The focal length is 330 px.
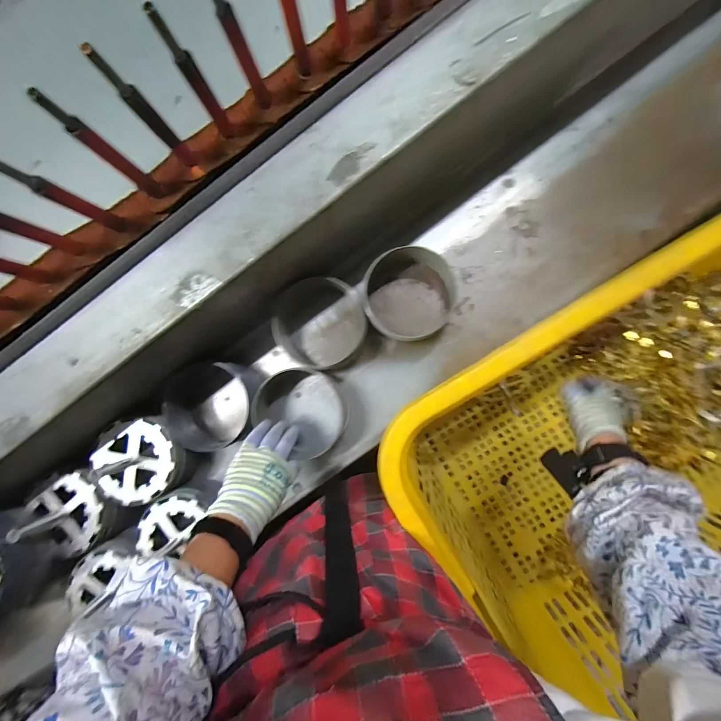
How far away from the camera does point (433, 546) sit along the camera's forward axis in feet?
1.27

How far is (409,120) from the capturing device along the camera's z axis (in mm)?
374

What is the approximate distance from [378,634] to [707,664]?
9.14 inches

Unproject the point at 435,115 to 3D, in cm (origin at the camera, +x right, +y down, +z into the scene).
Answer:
(8.3, -27.3, 37.1)

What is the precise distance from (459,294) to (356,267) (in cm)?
17.2

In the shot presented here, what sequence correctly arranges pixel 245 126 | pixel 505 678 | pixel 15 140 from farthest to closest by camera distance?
pixel 15 140 → pixel 245 126 → pixel 505 678

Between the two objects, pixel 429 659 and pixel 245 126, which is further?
pixel 245 126

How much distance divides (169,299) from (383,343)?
0.30m

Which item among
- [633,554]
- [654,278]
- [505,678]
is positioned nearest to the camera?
[505,678]

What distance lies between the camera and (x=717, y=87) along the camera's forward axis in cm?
50.0

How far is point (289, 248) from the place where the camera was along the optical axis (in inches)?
16.02

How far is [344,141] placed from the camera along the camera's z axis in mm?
374

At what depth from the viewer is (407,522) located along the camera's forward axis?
1.277 ft

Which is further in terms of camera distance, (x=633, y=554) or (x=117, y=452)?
(x=117, y=452)

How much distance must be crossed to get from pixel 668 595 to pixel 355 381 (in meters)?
0.41

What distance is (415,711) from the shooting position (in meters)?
0.16

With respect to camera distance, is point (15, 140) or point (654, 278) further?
point (15, 140)

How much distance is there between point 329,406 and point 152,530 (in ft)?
1.05

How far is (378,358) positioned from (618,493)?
13.44 inches

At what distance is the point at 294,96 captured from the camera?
0.36 metres

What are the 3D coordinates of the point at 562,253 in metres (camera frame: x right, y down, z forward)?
(0.329, -0.173, 0.540)

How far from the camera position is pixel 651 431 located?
26.16 inches

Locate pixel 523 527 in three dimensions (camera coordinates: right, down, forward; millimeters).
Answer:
(372, 382, 763)
